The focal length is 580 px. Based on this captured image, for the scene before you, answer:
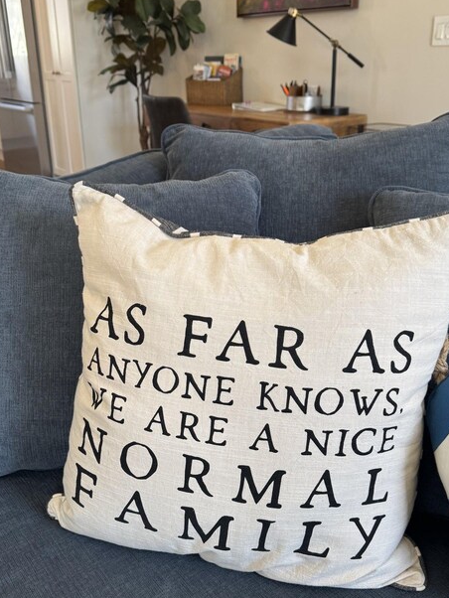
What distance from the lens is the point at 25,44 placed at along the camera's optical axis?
4.39 metres

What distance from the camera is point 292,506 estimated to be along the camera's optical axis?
68 cm

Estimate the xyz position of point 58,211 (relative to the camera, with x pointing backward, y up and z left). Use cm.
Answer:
(-92, 14, 26)

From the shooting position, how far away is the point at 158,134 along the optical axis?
10.3 feet

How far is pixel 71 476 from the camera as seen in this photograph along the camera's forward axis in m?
0.79

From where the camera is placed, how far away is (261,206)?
1.02m

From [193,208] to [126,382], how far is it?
34 centimetres

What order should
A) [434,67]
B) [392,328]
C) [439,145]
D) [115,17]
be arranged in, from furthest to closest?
[115,17] > [434,67] > [439,145] > [392,328]

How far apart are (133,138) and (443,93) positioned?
2521mm

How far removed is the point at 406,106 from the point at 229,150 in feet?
6.74

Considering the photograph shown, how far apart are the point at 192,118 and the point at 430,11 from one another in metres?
1.34

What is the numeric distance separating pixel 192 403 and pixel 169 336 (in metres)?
0.08

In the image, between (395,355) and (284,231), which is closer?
(395,355)

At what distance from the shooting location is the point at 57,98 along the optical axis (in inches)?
174

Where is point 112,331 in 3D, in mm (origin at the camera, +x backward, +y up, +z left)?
(-735, -41, 141)

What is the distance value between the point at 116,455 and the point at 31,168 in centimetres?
462

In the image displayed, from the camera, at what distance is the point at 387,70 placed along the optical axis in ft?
9.34

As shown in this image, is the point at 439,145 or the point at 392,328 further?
the point at 439,145

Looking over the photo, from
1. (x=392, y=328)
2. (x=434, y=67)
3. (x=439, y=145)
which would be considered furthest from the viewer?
(x=434, y=67)

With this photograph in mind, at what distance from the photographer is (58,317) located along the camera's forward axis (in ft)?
2.97

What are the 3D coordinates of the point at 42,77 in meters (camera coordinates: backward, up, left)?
(-4.51, 1.70, 1.40)

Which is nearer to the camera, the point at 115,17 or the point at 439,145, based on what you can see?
the point at 439,145

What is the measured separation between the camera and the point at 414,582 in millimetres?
742
